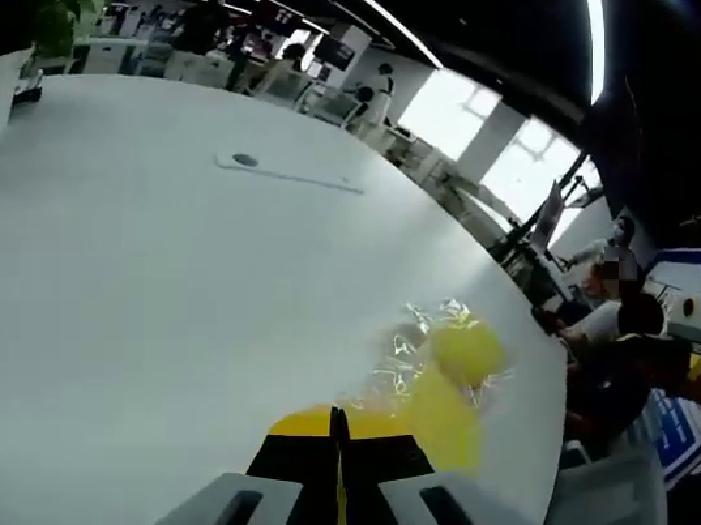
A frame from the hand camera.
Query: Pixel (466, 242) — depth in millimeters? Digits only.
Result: 718
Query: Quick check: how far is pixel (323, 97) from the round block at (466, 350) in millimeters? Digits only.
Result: 3218
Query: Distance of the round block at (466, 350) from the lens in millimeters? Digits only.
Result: 239
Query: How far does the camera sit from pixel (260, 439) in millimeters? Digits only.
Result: 121
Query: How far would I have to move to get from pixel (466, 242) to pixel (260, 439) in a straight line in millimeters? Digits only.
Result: 718
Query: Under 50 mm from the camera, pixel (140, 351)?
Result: No.
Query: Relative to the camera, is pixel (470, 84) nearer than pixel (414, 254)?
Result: No.
